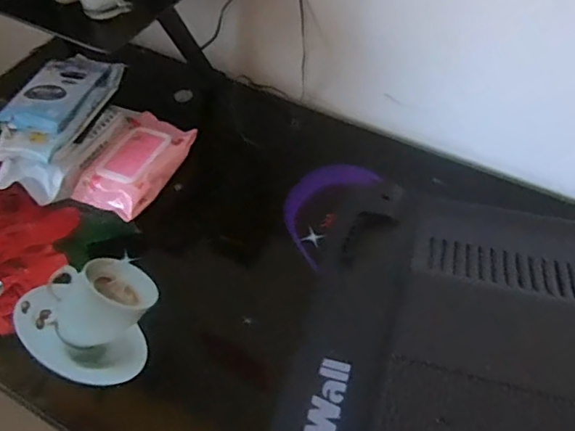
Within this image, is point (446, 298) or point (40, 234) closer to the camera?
point (446, 298)

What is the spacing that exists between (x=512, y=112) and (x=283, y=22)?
0.317 meters

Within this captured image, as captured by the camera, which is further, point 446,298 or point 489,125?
point 489,125

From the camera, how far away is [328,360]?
533 mm

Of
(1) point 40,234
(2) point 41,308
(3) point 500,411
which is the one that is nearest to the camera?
(3) point 500,411

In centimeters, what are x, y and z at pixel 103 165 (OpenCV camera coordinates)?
(-23.2, -6.3, 69.4)

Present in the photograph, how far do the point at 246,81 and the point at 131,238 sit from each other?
1.033 ft

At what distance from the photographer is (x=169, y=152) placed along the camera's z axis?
0.716 metres

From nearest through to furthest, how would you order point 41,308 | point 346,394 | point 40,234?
point 346,394 → point 41,308 → point 40,234

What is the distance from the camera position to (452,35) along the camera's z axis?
2.195ft

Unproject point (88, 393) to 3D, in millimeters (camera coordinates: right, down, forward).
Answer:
(-204, 182, 563)

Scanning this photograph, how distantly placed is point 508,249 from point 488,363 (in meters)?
0.153

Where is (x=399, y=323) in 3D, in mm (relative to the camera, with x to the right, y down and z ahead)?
(107, 103, 525)

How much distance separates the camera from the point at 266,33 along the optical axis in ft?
2.478

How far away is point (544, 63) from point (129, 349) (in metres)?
0.570

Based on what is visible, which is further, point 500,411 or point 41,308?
point 41,308

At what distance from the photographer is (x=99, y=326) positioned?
0.613 metres

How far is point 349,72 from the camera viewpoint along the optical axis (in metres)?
0.743

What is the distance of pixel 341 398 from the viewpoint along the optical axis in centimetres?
50.8

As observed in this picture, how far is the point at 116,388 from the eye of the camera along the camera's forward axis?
0.567 meters

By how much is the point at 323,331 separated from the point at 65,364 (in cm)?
27.6

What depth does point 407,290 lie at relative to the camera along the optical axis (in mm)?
537

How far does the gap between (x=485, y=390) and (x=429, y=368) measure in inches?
1.90
